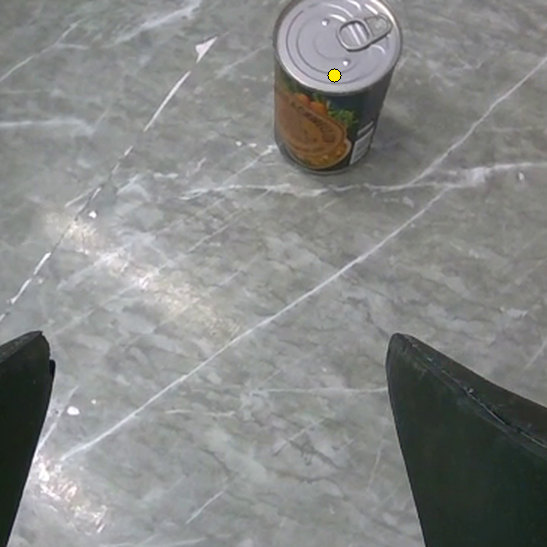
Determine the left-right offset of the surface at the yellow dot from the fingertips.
Right: 59 mm.

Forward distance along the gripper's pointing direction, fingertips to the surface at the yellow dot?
About 222 mm.

